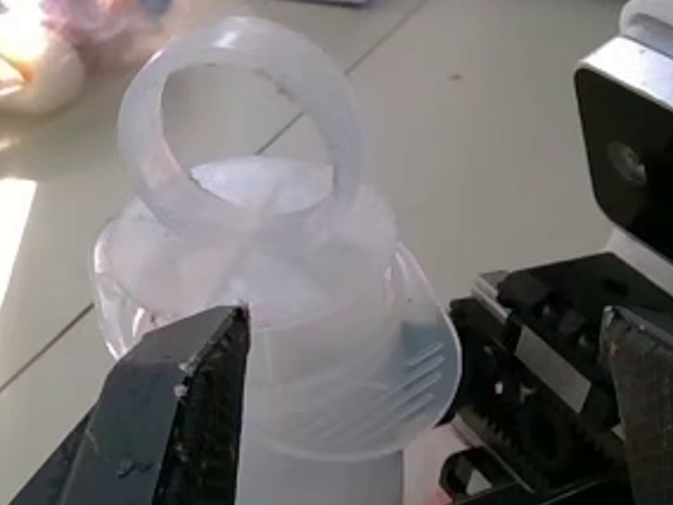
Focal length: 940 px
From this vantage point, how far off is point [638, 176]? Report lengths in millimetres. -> 173
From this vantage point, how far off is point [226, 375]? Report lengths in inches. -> 3.4
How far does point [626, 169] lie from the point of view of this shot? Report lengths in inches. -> 6.8
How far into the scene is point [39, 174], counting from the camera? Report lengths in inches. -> 19.6
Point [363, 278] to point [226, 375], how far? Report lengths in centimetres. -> 4.8
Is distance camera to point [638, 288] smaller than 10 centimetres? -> Nope.
